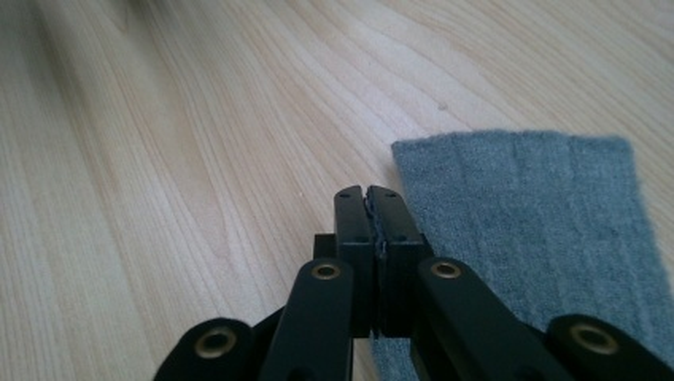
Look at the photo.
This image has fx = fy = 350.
What's the length of the vector from the grey cloth at [533, 221] to the point at [439, 137]? Answer in centimeters. Just the number.
4.8
What's the length of the vector from the point at [360, 54] to the point at [170, 19]? Answer in centimeters. Just the number.
10.6
What's the length of the vector from the point at [140, 126] to the point at [183, 97]? Answer in centimeters. Just the number.
2.4
What's the length of the vector from the point at [126, 138] to the point at [395, 18]? Answer in centimeters. Just the number.
14.3
distance camera the grey cloth at [533, 221]
Answer in centimeters. Just the number.
13.0
Tell me if the point at [140, 126] is nearer to the camera than 8.7 cm.
No
does the point at [183, 97] exceed 7 cm in distance from the camera
Yes
